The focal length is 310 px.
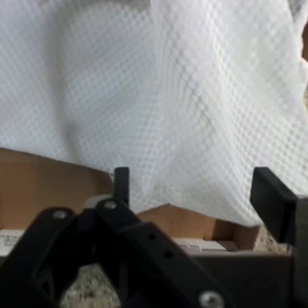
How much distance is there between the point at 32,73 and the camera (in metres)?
0.262

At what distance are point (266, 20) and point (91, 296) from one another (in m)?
0.315

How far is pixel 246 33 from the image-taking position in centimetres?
25.2

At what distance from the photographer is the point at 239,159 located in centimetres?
27.9

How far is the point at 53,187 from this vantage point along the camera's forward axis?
342 mm

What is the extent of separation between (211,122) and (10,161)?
21.1 cm

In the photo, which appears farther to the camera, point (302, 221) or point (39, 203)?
point (39, 203)

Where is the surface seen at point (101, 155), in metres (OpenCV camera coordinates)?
(-0.051, 0.001, 0.303)

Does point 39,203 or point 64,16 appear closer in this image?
point 64,16

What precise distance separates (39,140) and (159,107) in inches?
4.81

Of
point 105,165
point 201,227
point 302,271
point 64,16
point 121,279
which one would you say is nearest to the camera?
point 302,271

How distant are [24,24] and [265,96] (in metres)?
0.206

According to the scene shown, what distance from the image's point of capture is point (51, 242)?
97mm

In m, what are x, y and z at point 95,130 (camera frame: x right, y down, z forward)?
(-0.055, -0.022, 0.290)

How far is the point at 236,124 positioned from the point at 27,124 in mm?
189

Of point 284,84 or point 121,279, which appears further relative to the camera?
point 284,84

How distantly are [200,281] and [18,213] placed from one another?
31.9 centimetres

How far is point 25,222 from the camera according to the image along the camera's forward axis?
1.156 feet

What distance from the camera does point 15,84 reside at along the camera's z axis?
265 mm

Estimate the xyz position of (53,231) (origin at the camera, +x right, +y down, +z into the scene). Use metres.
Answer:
(-0.033, 0.026, 0.102)

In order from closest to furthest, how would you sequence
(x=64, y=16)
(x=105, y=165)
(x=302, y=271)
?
1. (x=302, y=271)
2. (x=64, y=16)
3. (x=105, y=165)

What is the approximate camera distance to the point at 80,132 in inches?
11.54

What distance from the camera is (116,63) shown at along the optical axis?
25.6 centimetres
